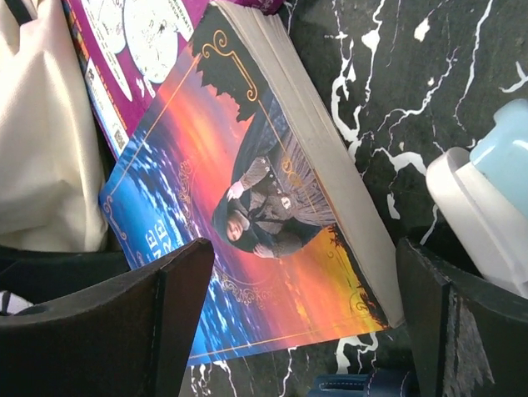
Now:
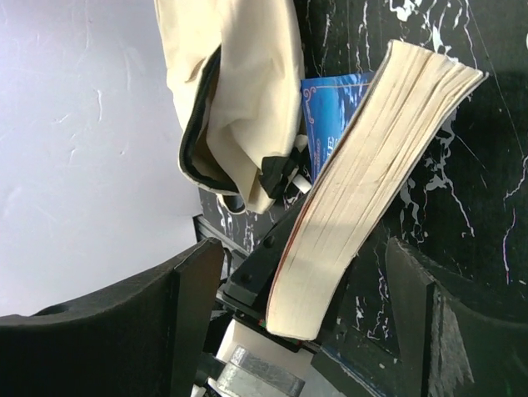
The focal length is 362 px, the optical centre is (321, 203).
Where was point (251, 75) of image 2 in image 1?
[34, 193]
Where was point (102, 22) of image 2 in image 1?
out of view
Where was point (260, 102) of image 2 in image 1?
[52, 208]
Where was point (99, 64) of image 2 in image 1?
out of view
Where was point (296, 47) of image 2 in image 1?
[95, 176]
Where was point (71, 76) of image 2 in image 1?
out of view
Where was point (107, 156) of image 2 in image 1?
out of view
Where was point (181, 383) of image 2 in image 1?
on the gripper
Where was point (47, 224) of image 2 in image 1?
out of view
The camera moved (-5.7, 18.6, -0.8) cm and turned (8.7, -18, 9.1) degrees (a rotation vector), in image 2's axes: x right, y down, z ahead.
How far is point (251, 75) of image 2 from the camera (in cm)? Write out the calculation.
Match in image 1: (34, 193)
Lens distortion: small
Without the rotation = (34, 193) rotated by (-8.7, 18, -9.1) degrees = (189, 276)
Parallax in y = 276 - 75 = 201 px
Pixels from centre = 276 - 203 = 73 px
Depth = (focal length × move down - pixels from centre × move ahead) / parallax = (362 × 18.6 - 73 × (-0.8)) / 201 = (6733.2 - (-58.4)) / 201 = 6791.6 / 201 = 33.8 cm
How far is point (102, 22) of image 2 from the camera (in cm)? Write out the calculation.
Match in image 1: out of view, so can't triangulate
Estimated depth ≈ 65.6 cm
